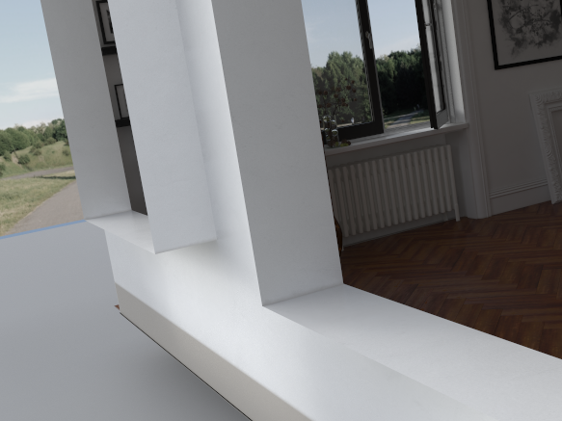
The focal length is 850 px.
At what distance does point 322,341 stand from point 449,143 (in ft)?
17.2

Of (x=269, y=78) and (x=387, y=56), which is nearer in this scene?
(x=269, y=78)

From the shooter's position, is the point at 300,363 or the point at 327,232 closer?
the point at 327,232

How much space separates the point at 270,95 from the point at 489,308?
295cm

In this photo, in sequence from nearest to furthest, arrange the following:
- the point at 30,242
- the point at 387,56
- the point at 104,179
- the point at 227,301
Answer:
the point at 227,301
the point at 104,179
the point at 387,56
the point at 30,242

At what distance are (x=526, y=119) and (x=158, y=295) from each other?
4.29 metres

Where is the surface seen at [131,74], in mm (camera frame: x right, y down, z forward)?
(-652, -597, 3817)

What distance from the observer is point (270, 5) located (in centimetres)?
268

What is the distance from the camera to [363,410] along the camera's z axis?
293 cm

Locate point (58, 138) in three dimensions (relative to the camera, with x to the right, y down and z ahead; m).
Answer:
(-2.43, -0.79, 9.59)

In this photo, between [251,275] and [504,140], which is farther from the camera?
[504,140]

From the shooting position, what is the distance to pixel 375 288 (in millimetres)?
6058

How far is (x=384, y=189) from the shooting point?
7.56 m

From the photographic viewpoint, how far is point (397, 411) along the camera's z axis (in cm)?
270

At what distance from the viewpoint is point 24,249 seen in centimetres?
1277

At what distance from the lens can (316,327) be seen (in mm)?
2444

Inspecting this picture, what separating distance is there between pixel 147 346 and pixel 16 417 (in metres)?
1.34

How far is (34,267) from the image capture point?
37.0 feet

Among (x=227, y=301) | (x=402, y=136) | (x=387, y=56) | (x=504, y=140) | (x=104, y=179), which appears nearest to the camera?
(x=227, y=301)

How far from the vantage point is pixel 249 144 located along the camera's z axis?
2.70 metres

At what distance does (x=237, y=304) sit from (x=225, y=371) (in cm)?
57

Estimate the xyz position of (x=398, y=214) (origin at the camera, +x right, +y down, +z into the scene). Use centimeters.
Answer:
(107, 3, 770)

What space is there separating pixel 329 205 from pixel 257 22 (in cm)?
63
